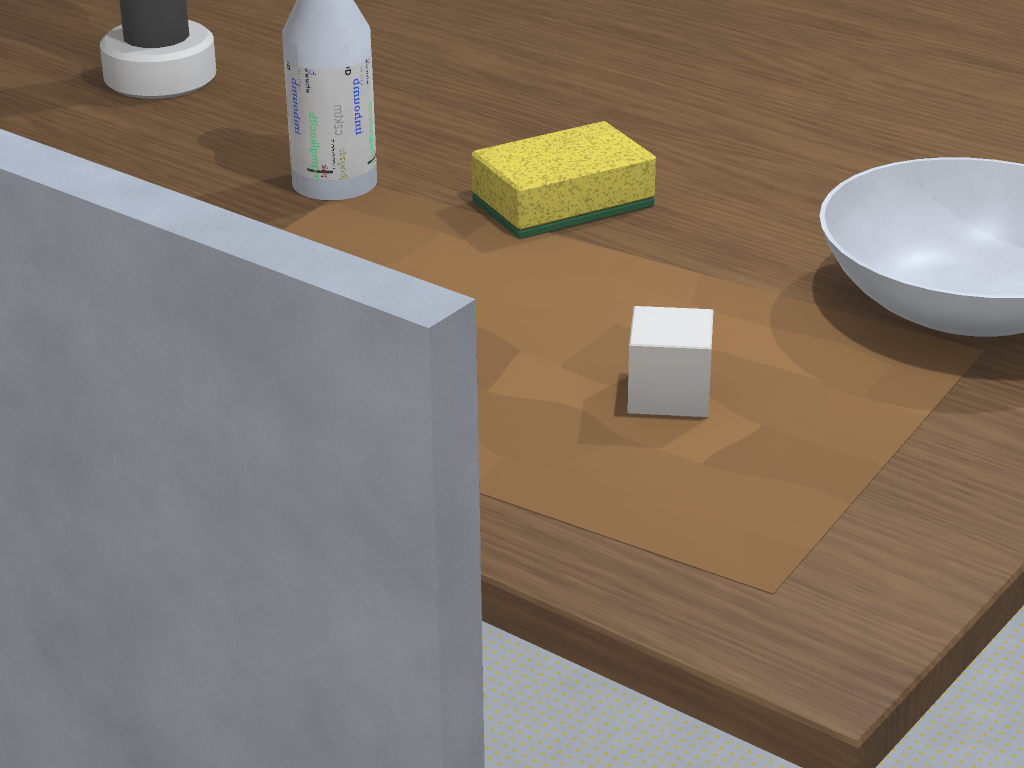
Q: distance from camera to the point at (185,496)?
a. 1.02m
b. 0.65m
c. 1.58m
A: b
Q: How far do you reckon the sponge located at (563,179) is from the block located at (670,361)?
a. 0.14m
b. 0.24m
A: b
Q: Need to know how much deeper the sponge located at (563,179) is than the block located at (670,361).
a. 0.11m
b. 0.38m
c. 0.72m
d. 0.20m
A: d
